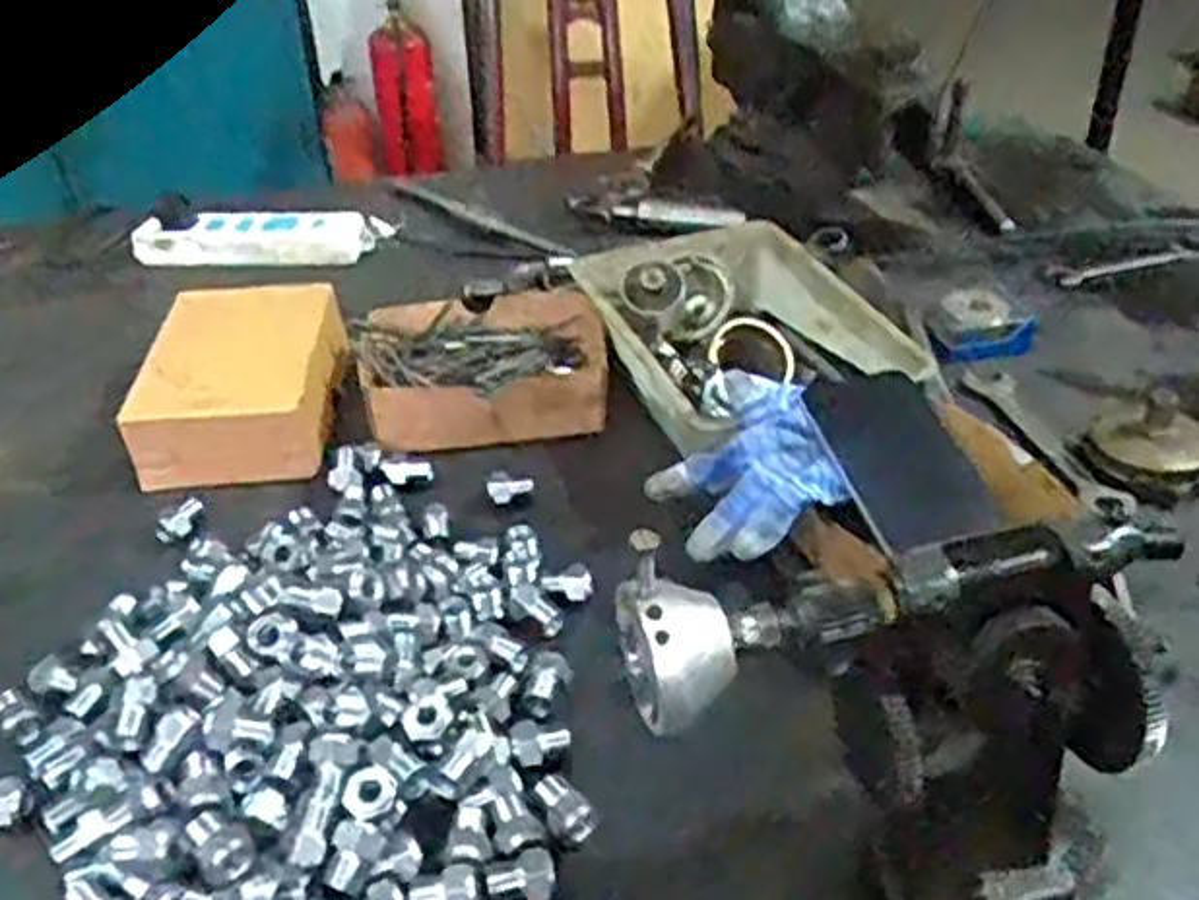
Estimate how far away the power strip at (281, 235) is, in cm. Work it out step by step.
Opposite edges: (129, 235), (394, 235)
Physical size: about 24.0 cm
Size in the image = 394 - 129 = 265 px
Focal length: about 1120 px
Distance = focal length * physical size / size in the image = 1120 * 24.0 / 265 = 101.4 cm
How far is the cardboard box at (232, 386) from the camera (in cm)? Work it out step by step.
Opposite edges: (116, 414), (333, 413)
Physical size: about 15.2 cm
Size in the image = sqrt((333 - 116)^2 + (414 - 413)^2) = 217 px
Distance = focal length * physical size / size in the image = 1120 * 15.2 / 217 = 78.5 cm
